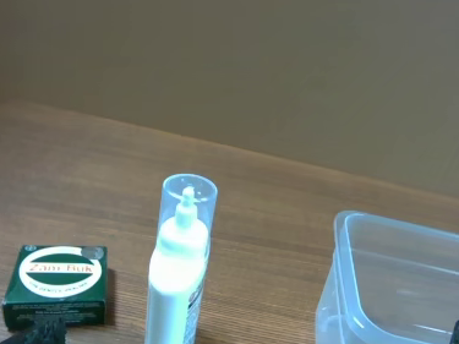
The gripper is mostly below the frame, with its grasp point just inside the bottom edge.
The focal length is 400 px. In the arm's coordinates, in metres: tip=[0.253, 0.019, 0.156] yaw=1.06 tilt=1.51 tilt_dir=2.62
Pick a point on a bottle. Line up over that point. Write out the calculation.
Bottle: pixel (181, 252)
Where the gripper would land: below the picture
Error right in the picture ≈ -0.028 m
Error up in the picture ≈ 0.103 m
Picture right, in the arm's axes = (cos(yaw), sin(yaw)) = (cos(1.06), sin(1.06)) = (0.489, 0.872)
Picture up, in the arm's axes = (-sin(yaw), cos(yaw)) = (-0.872, 0.489)
Move = error right · picture right + error up · picture up = -0.028 · (0.489, 0.872) + 0.103 · (-0.872, 0.489) = (-0.104, 0.026) m
Target = tip + move = (0.253, 0.019) + (-0.104, 0.026) = (0.149, 0.045) m
Length of the move = √((-0.104)² + 0.026²) = 0.107 m
Lined up before moving (within 0.02 m)? 0.107 ≥ 0.02, so no
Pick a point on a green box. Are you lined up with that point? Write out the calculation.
Green box: pixel (56, 290)
Where the gripper would land: below the picture
Error right in the picture ≈ -0.112 m
Error up in the picture ≈ 0.141 m
Picture right, in the arm's axes = (cos(yaw), sin(yaw)) = (cos(1.06), sin(1.06)) = (0.489, 0.872)
Picture up, in the arm's axes = (-sin(yaw), cos(yaw)) = (-0.872, 0.489)
Move = error right · picture right + error up · picture up = -0.112 · (0.489, 0.872) + 0.141 · (-0.872, 0.489) = (-0.178, -0.029) m
Target = tip + move = (0.253, 0.019) + (-0.178, -0.029) = (0.075, -0.010) m
Length of the move = √((-0.178)² + (-0.029)²) = 0.180 m
Lined up (within 0.02 m)? 0.180 ≥ 0.02, so no
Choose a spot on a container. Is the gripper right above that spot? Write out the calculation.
Container: pixel (419, 277)
Where the gripper would land: below the picture
Error right in the picture ≈ 0.160 m
Error up in the picture ≈ 0.187 m
Picture right, in the arm's axes = (cos(yaw), sin(yaw)) = (cos(1.06), sin(1.06)) = (0.489, 0.872)
Picture up, in the arm's axes = (-sin(yaw), cos(yaw)) = (-0.872, 0.489)
Move = error right · picture right + error up · picture up = 0.160 · (0.489, 0.872) + 0.187 · (-0.872, 0.489) = (-0.085, 0.231) m
Target = tip + move = (0.253, 0.019) + (-0.085, 0.231) = (0.168, 0.250) m
Length of the move = √((-0.085)² + 0.231²) = 0.246 m
Lined up (within 0.02 m)? 0.246 ≥ 0.02, so no
